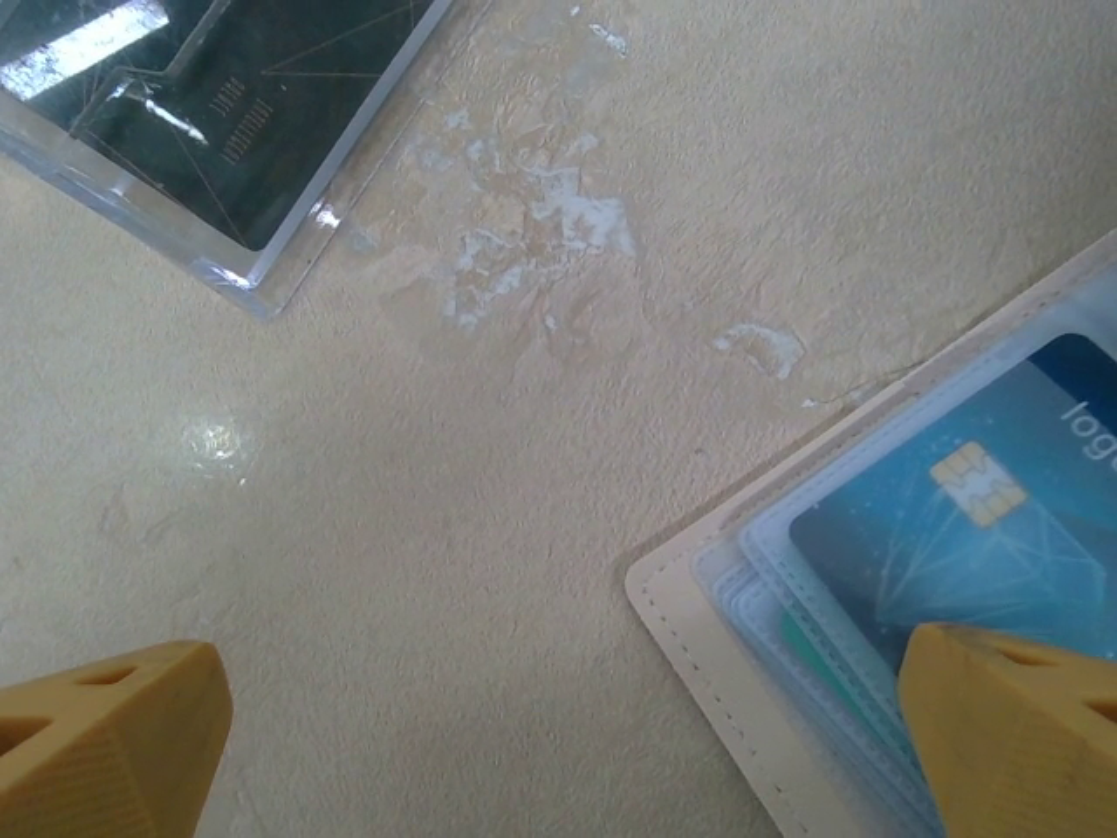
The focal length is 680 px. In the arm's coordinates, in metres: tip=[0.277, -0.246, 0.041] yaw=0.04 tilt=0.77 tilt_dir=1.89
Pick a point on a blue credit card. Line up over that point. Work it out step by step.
Blue credit card: pixel (983, 522)
Going straight down, the gripper lands at: (594, 651)
Offset right in the picture ≈ 0.061 m
Offset up in the picture ≈ 0.020 m
Picture right, in the arm's axes = (cos(yaw), sin(yaw)) = (cos(0.04), sin(0.04)) = (0.999, 0.040)
Picture up, in the arm's axes = (-sin(yaw), cos(yaw)) = (-0.040, 0.999)
Move = offset right * picture right + offset up * picture up = 0.061 * (0.999, 0.040) + 0.020 * (-0.040, 0.999) = (0.060, 0.022) m
Target = tip + move = (0.277, -0.246) + (0.060, 0.022) = (0.337, -0.224) m
Distance to move = sqrt(0.060^2 + 0.022^2) = 0.064 m
Lined up before moving (within 0.02 m)? 0.064 >= 0.02, so no
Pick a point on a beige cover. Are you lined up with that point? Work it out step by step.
Beige cover: pixel (808, 795)
Going straight down, the gripper lands at: (594, 651)
Offset right in the picture ≈ 0.034 m
Offset up in the picture ≈ -0.020 m
Picture right, in the arm's axes = (cos(yaw), sin(yaw)) = (cos(0.04), sin(0.04)) = (0.999, 0.040)
Picture up, in the arm's axes = (-sin(yaw), cos(yaw)) = (-0.040, 0.999)
Move = offset right * picture right + offset up * picture up = 0.034 * (0.999, 0.040) + (-0.020) * (-0.040, 0.999) = (0.035, -0.019) m
Target = tip + move = (0.277, -0.246) + (0.035, -0.019) = (0.312, -0.265) m
Distance to move = sqrt(0.035^2 + (-0.019)^2) = 0.040 m
Lined up (within 0.02 m)? 0.040 >= 0.02, so no
